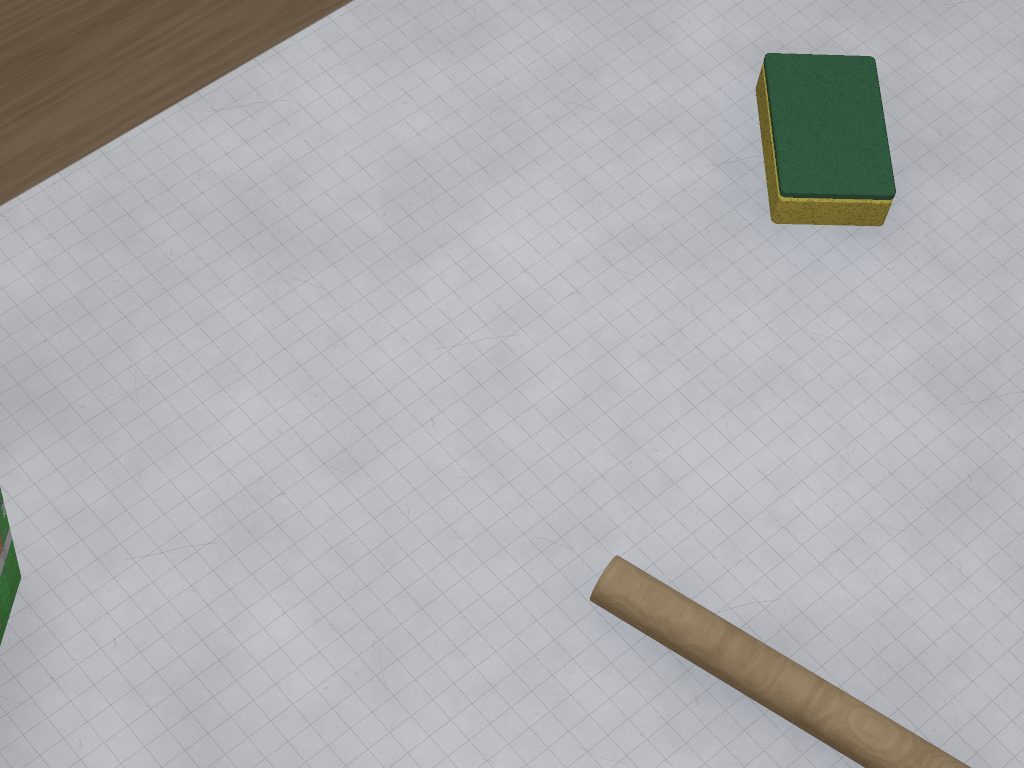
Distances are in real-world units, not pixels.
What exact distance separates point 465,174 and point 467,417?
150mm

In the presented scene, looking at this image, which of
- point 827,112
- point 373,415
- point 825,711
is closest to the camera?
point 825,711

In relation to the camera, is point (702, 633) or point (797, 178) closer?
point (702, 633)

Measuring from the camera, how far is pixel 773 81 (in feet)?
3.82

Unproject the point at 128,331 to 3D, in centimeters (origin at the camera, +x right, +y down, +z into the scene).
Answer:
(-19.2, -2.6, 108.1)

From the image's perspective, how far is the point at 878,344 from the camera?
1.12m

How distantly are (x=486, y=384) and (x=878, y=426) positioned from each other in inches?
7.83

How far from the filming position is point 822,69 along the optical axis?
117.1 cm

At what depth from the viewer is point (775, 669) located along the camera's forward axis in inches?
38.87

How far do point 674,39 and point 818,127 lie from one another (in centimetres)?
11.1

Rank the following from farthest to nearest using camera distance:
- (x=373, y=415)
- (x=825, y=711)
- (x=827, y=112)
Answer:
(x=827, y=112), (x=373, y=415), (x=825, y=711)

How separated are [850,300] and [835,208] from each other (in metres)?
0.05

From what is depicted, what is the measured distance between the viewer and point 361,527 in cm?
103.5

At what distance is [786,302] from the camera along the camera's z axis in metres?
1.13

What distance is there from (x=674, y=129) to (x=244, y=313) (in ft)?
0.86

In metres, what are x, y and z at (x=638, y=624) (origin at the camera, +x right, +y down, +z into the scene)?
(0.059, 0.112, 1.005)

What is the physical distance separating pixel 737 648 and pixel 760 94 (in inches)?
13.41

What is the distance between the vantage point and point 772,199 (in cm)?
114.8

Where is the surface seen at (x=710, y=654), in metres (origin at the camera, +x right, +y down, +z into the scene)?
(0.091, 0.124, 0.993)

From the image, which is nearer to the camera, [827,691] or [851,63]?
[827,691]

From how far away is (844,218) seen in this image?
1.15 meters

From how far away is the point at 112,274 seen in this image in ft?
3.60
